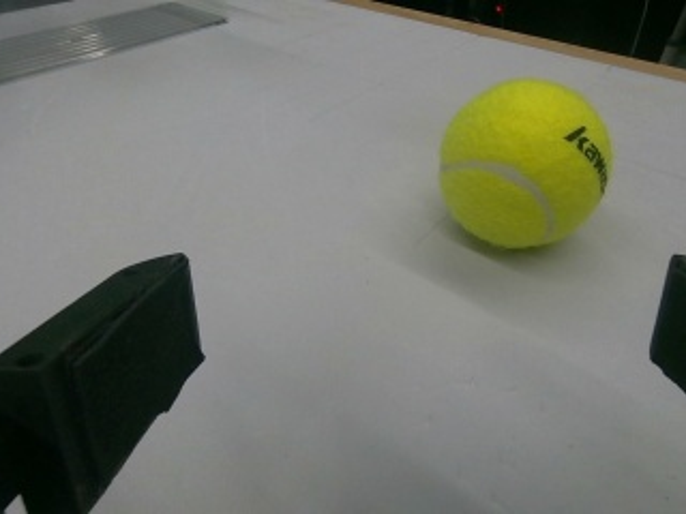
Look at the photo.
Q1. I'd like the distance from the camera to the surface at (419,482). (in centimeters)
A1. 12.5cm

Q2. what is distance of the surface at (674,230) to the camera
(in centimeters)
A2. 20.0cm

Q3. the depth at the surface at (204,273), in centimeters?
A3. 19.1cm

